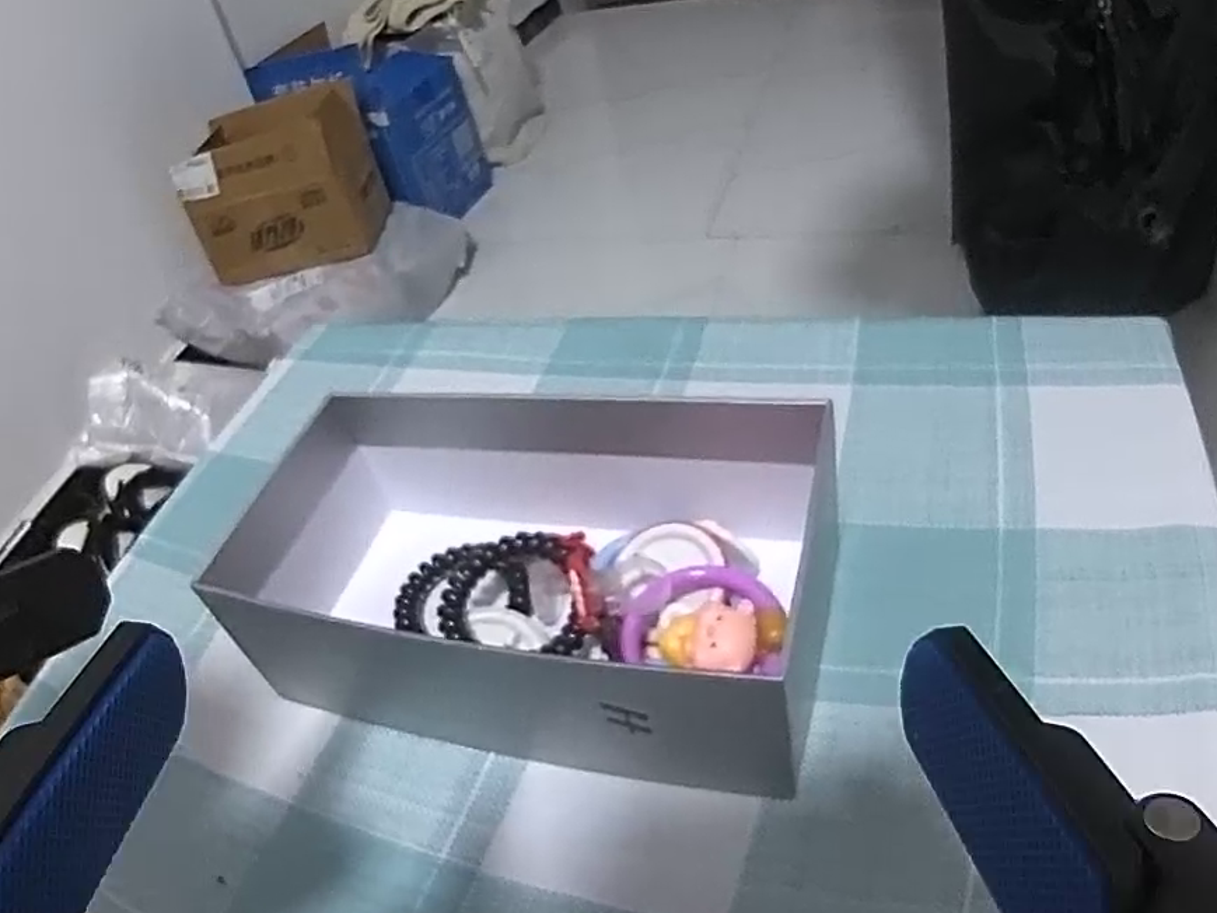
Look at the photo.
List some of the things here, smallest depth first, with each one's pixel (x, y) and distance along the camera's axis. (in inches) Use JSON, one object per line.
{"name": "purple ring toy", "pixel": [640, 611], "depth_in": 9.9}
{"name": "black bead bracelet", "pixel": [457, 572], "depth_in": 11.2}
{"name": "cardboard box", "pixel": [304, 583], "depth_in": 11.8}
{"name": "white plastic bag", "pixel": [164, 413], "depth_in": 42.7}
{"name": "cardboard box", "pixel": [290, 182], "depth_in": 45.7}
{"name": "white plastic bag", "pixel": [420, 252], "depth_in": 50.2}
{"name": "blue box", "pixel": [427, 149], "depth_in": 55.5}
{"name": "white plastic bag", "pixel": [496, 73], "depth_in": 63.1}

